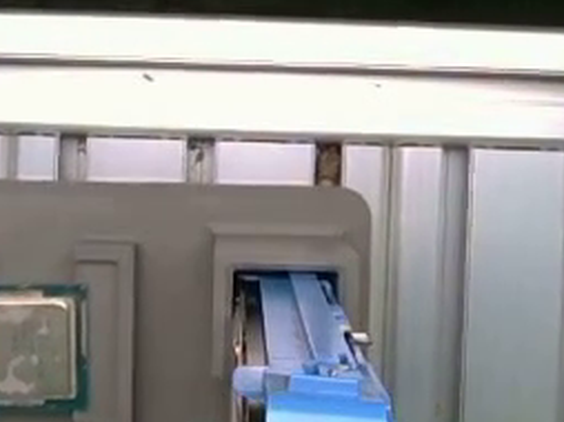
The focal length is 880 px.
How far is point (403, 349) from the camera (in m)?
0.276
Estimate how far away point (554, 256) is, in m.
0.277
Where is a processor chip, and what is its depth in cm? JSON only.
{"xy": [21, 336], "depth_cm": 25.3}
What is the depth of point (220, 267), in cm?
24.8
